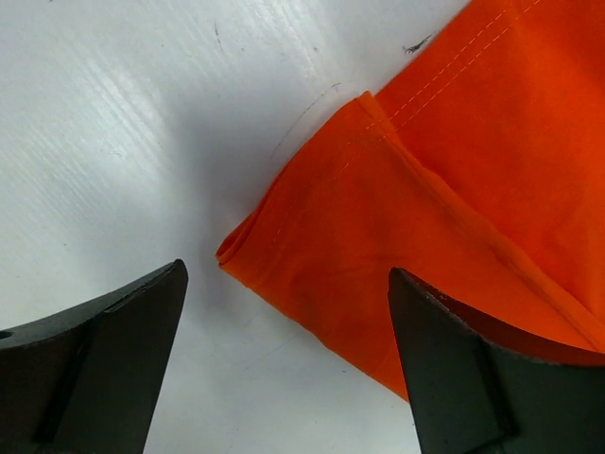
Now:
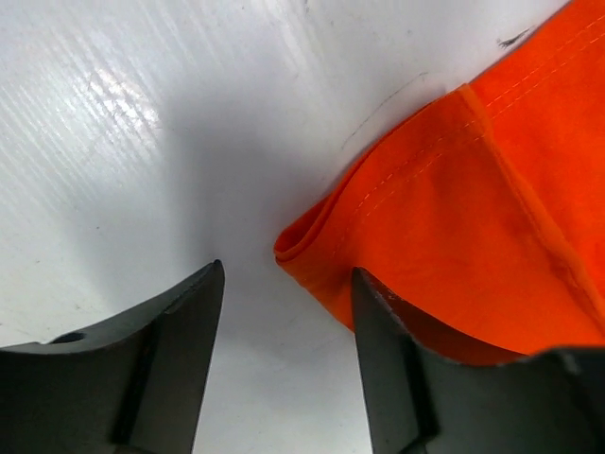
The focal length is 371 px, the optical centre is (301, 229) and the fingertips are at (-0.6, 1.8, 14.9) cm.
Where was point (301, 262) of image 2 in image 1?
[235, 263]
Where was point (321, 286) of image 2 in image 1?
[263, 285]
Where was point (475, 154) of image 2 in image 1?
[383, 154]
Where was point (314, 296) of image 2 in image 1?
[259, 295]
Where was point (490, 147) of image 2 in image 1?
[392, 146]
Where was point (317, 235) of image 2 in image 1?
[245, 240]
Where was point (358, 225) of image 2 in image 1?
[290, 228]
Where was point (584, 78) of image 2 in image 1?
[495, 73]
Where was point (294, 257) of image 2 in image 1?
[229, 260]
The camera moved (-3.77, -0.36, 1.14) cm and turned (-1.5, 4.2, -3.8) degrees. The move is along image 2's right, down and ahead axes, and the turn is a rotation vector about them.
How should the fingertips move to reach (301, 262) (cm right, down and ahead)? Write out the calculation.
In image 1: (235, 263)
Lens distortion: small
With the camera's turn undone = (235, 263) rotated by (1.5, -4.2, 3.8) degrees = (205, 248)
Parallax in x = 205 - 301 = -96 px
Pixels from centre = 205 - 301 = -96 px
Depth = (focal length × move right - pixels from centre × move ahead) / parallax = (371 × (-3.77) - (-96) × 1.14) / (-96) = (-1398.67 - (-109.44)) / (-96) = -1289.23 / (-96) = 13.4 cm
Right of the camera = (x - centre x) × depth / focal length = (301 - 301) × 13.4 / 371 = 0.0 cm
Down from the camera = (y - centre y) × depth / focal length = (262 - 229) × 13.4 / 371 = 1.2 cm
Offset = (right, down, depth) - fingertips = (0.0, 1.2, 13.4) - (-0.6, 1.8, 14.9) = (0.6, -0.6, -1.5) cm
Between the fingers? maybe
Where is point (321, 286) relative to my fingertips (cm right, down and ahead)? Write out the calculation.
In image 1: (263, 285)
Lens distortion: small
With the camera's turn undone = (263, 285) rotated by (1.5, -4.2, 3.8) degrees = (232, 272)
Parallax in x = 232 - 321 = -89 px
Pixels from centre = 232 - 301 = -69 px
Depth = (focal length × move right - pixels from centre × move ahead) / parallax = (371 × (-3.77) - (-69) × 1.14) / (-89) = (-1398.67 - (-78.66)) / (-89) = -1320.01 / (-89) = 14.8 cm
Right of the camera = (x - centre x) × depth / focal length = (321 - 301) × 14.8 / 371 = 0.8 cm
Down from the camera = (y - centre y) × depth / focal length = (286 - 229) × 14.8 / 371 = 2.3 cm
Offset = (right, down, depth) - fingertips = (0.8, 2.3, 14.8) - (-0.6, 1.8, 14.9) = (1.4, 0.5, -0.1) cm
Between the fingers? yes
